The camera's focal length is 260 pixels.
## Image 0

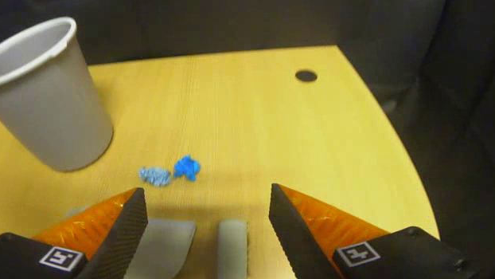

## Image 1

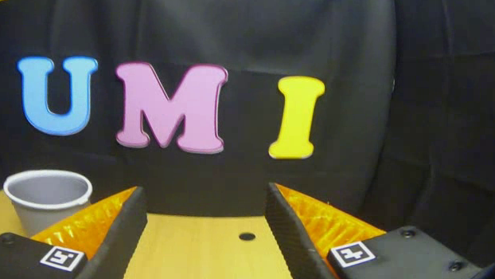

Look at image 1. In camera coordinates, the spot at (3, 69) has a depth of 489 mm.
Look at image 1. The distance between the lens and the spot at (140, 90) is 605 mm.
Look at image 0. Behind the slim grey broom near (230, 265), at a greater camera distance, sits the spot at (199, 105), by 216 mm.
